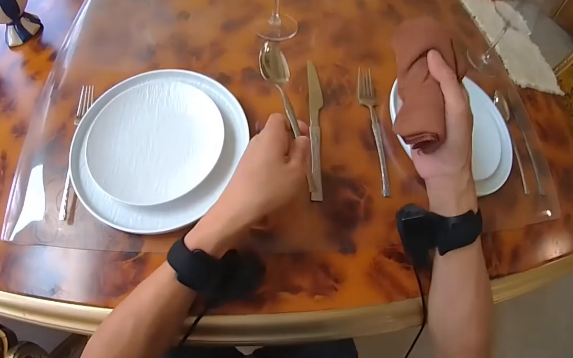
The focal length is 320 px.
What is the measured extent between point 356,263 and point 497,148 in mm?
294

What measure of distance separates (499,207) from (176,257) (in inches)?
17.44

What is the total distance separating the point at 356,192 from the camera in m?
0.397

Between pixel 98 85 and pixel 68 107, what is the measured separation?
0.058 m

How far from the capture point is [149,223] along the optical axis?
0.334m

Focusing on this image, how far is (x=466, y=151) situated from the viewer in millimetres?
272

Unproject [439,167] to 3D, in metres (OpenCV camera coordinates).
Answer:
(0.149, -0.011, 0.289)

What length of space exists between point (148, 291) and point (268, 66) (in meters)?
0.273

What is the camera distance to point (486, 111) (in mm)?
448

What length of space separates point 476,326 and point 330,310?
17.5 cm

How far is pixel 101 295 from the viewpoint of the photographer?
31.0cm

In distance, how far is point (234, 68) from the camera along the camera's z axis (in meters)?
0.460

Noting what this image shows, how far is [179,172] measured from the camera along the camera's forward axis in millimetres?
351

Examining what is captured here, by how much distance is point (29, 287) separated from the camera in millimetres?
290

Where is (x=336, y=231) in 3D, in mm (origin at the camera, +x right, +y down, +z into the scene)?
(60, 61, 375)

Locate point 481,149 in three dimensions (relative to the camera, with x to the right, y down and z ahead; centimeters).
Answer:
(28.9, -4.2, 41.1)

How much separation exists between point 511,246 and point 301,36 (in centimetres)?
47.3

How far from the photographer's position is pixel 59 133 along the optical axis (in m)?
0.385
